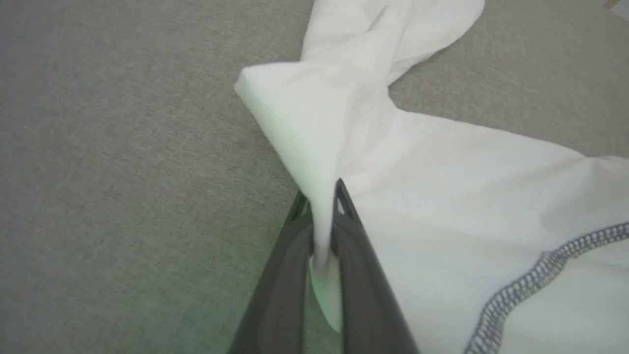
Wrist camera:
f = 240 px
What is the distance between the camera and pixel (134, 46)?
=> Around 152 mm.
Is pixel (508, 144) nearer to the point the photo was taken from than pixel (306, 25)? Answer yes or no.
=> Yes.
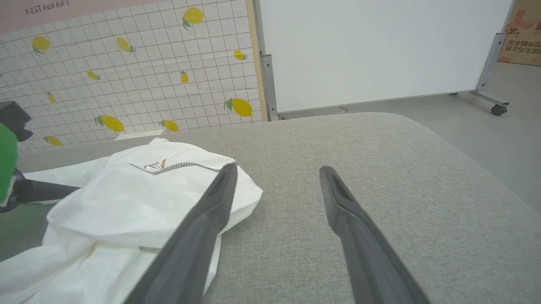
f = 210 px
What is the distance between the camera and pixel (417, 76)?
=> Around 1073 mm.
Is pixel (359, 102) nearer to the point the photo was taken from than pixel (261, 151)? Answer yes or no.
=> No.
